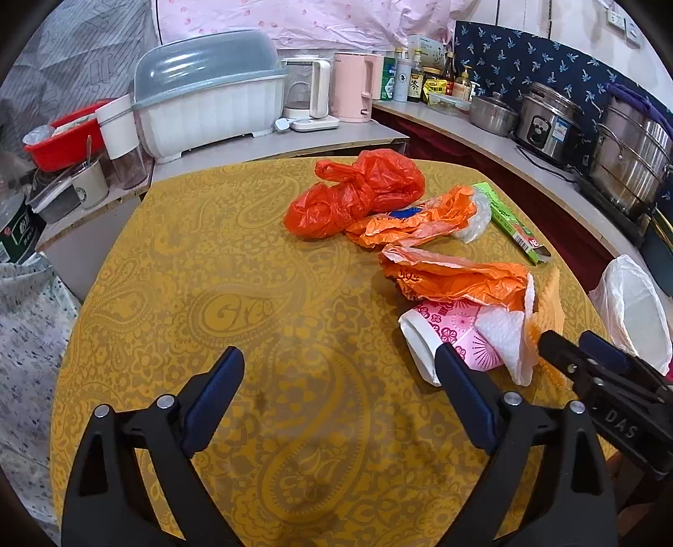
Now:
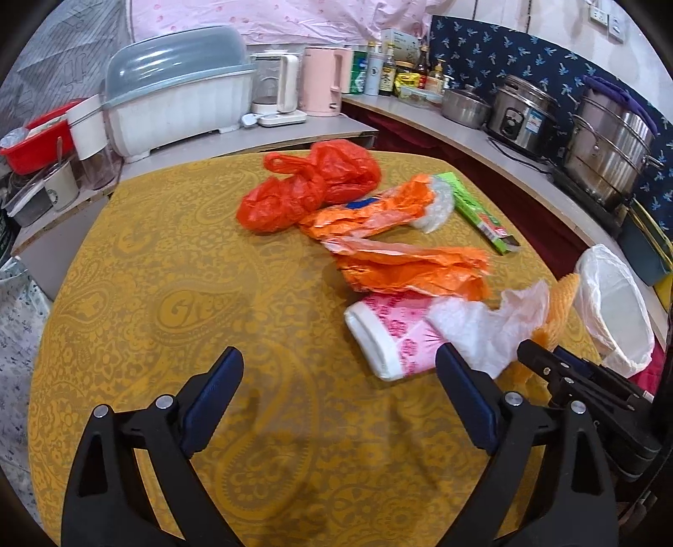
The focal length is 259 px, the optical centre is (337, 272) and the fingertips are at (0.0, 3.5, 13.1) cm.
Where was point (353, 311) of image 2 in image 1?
[406, 318]
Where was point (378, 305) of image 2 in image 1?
[430, 313]
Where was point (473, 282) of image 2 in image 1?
[518, 292]
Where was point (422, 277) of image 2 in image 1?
[474, 288]
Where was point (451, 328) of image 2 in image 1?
[496, 335]
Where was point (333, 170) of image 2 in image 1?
[381, 179]
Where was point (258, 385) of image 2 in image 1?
[310, 389]
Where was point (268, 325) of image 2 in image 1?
[319, 330]
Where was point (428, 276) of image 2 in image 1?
[480, 286]
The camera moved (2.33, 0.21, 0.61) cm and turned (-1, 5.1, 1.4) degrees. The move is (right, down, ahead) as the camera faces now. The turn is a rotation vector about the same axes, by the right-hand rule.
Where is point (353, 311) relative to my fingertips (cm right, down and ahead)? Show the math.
In image 1: (406, 318)
Lens distortion: too large to triangulate
Estimated depth ≈ 18.3 cm
Right of the camera = (x - centre x) · depth / focal length = (353 - 337) · 18.3 / 259 = 1.1 cm
Down from the camera = (y - centre y) · depth / focal length = (311 - 272) · 18.3 / 259 = 2.8 cm
Offset = (right, down, depth) - fingertips = (1.1, 2.8, 18.3) - (0.0, 3.5, 13.1) = (1.1, -0.7, 5.2) cm
Between the fingers? no
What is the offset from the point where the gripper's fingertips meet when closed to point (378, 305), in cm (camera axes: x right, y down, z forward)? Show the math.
In image 1: (430, 313)
Lens distortion: too large to triangulate
Estimated depth ≈ 18.2 cm
Right of the camera = (x - centre x) · depth / focal length = (378 - 337) · 18.2 / 259 = 2.9 cm
Down from the camera = (y - centre y) · depth / focal length = (305 - 272) · 18.2 / 259 = 2.3 cm
Offset = (right, down, depth) - fingertips = (2.9, 2.3, 18.2) - (0.0, 3.5, 13.1) = (2.9, -1.2, 5.1) cm
Between the fingers? no
